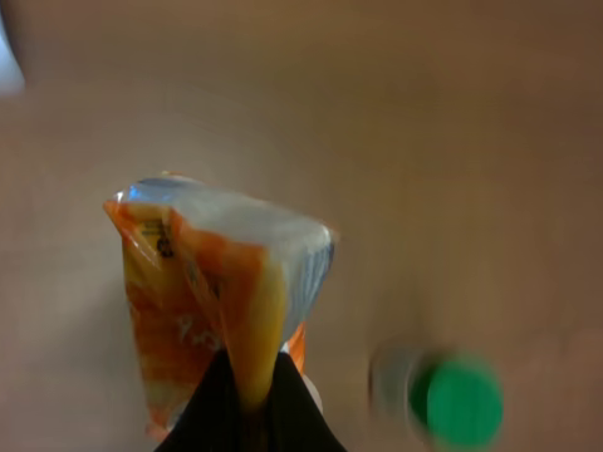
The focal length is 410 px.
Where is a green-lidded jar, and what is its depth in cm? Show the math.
Pixel: (434, 387)
Endpoints: (370, 391), (501, 407)
Size in the image = sqrt((501 - 370)**2 + (407 - 391)**2) = 132 px
Actual size ~ 10.1 cm
Depth = focal length * actual size / size in the image = 410 * 10.1 / 132 = 31.4 cm
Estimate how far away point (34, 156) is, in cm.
31.6
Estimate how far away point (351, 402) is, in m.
0.35
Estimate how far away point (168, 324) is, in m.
0.10
